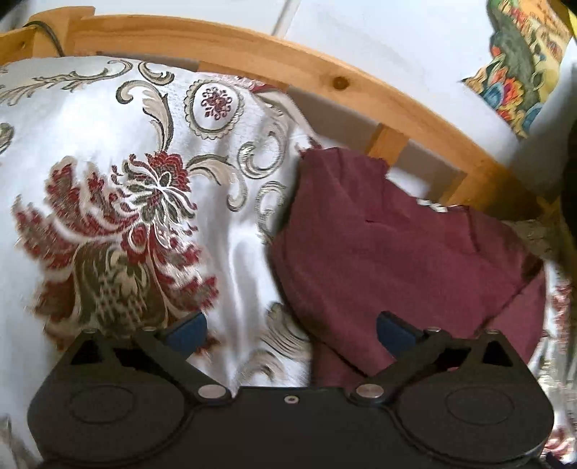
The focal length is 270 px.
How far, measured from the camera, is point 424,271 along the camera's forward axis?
10.03 inches

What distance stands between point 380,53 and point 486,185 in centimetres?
30.3

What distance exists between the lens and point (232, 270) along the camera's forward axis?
22.0cm

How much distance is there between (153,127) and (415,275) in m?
0.278

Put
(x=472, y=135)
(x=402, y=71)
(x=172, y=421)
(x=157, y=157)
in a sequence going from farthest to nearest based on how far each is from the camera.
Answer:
(x=472, y=135), (x=402, y=71), (x=157, y=157), (x=172, y=421)

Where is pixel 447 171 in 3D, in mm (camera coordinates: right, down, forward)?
(275, -138, 408)

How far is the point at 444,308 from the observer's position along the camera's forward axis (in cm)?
24.4

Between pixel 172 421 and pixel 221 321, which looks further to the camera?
pixel 221 321

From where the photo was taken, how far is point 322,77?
0.292 m

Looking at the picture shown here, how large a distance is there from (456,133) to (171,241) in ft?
1.352

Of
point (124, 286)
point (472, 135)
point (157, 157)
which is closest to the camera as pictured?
point (124, 286)

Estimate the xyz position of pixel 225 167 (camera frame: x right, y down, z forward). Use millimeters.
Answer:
(-63, -78, 246)

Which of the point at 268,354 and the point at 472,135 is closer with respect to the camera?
the point at 268,354

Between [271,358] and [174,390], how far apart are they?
140mm

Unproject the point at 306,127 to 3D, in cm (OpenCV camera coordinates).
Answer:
(2.0, -16.2, 33.6)

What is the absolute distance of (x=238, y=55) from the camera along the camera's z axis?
0.876 feet

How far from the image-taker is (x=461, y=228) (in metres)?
0.375

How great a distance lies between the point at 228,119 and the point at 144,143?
97 mm

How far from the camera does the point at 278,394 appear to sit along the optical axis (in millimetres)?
60

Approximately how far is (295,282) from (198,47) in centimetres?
30.5

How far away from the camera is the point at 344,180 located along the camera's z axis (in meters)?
0.303

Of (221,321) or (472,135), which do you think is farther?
(472,135)

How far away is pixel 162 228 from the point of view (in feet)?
0.583
